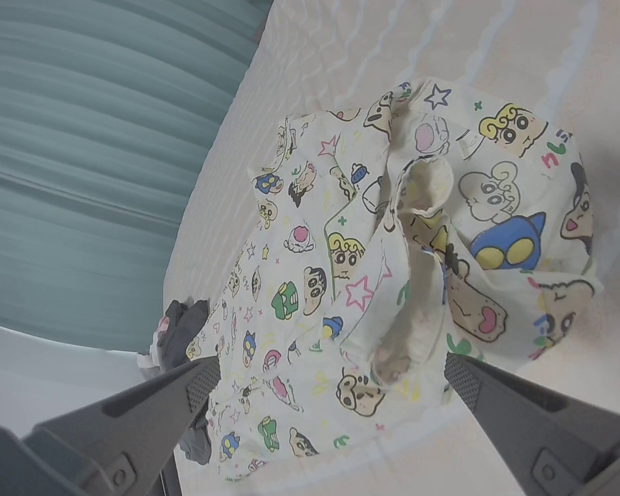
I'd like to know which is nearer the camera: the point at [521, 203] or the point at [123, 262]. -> the point at [521, 203]
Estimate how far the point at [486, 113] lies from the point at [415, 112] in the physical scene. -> approx. 7.2cm
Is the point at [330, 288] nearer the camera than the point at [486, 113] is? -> no
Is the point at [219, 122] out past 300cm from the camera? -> no
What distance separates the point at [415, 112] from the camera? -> approx. 19.0cm
